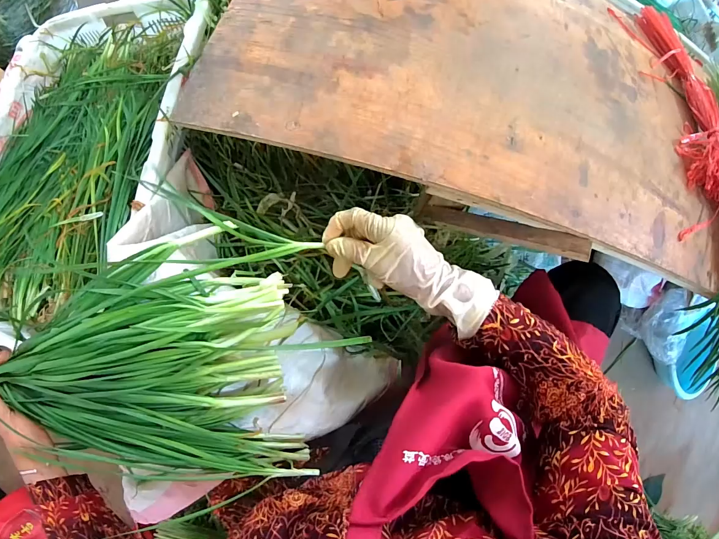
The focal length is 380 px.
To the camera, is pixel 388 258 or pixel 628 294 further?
pixel 628 294

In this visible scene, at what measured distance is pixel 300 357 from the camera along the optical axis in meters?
0.435

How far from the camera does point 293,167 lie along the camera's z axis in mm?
598

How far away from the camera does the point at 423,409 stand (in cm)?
28.2

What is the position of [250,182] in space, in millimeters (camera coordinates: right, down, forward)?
(-182, -146, 603)

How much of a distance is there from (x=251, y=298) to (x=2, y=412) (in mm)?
311

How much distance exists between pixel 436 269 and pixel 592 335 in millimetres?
251

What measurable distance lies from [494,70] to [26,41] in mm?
907

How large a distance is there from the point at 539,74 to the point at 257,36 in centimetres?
34.1

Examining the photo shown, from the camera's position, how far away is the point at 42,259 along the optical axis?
1.561 ft

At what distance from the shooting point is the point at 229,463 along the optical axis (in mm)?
300

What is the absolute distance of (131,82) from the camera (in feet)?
1.777

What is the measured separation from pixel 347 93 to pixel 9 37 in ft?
4.362

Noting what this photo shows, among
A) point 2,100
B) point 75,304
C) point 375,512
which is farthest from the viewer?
point 2,100

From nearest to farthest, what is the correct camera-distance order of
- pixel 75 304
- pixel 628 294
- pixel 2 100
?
pixel 75 304, pixel 2 100, pixel 628 294

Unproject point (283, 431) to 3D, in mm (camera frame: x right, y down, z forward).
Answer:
(-73, 171, 363)

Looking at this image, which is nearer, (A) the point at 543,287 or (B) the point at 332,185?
(A) the point at 543,287

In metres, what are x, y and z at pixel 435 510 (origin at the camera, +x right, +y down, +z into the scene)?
(0.078, 0.215, 0.284)

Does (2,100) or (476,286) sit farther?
(2,100)

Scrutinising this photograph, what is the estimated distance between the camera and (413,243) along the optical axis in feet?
1.108

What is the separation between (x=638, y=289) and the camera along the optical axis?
737 mm

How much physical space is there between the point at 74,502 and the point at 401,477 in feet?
1.076

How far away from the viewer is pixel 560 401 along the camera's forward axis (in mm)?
303
